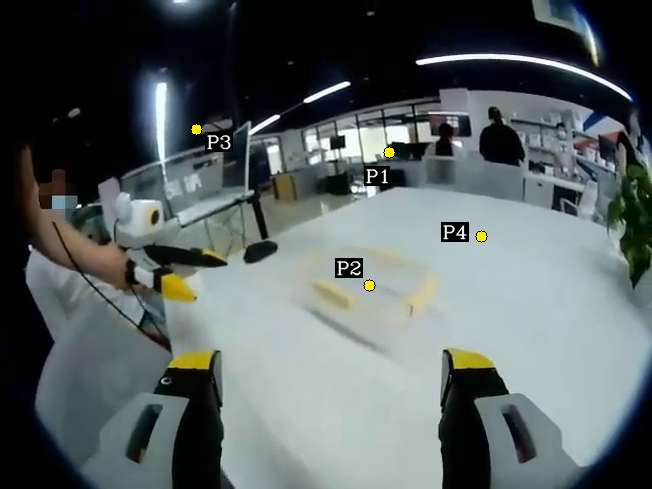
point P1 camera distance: 4.6 metres
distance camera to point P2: 0.4 metres
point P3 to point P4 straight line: 5.5 metres
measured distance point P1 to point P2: 5.1 metres
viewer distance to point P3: 3.7 metres
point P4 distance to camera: 0.5 metres
